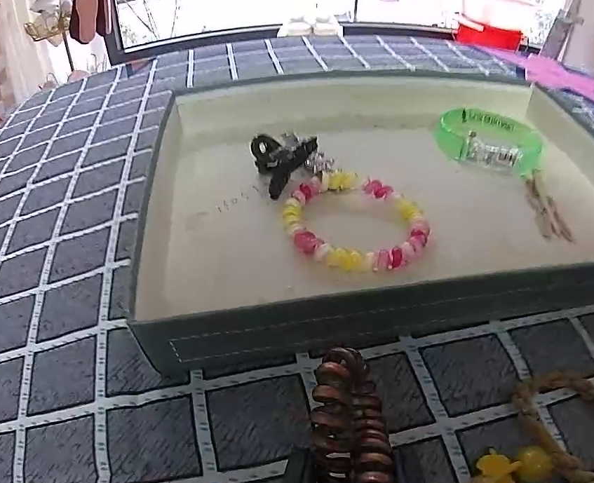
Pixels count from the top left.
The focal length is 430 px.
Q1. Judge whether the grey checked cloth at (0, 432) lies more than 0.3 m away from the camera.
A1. no

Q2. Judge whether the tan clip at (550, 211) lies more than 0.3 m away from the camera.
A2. no

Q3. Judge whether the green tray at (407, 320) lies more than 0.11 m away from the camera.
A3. yes

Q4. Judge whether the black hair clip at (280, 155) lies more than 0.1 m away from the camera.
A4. yes

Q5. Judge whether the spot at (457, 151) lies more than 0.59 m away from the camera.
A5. no

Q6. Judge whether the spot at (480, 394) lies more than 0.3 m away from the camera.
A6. no

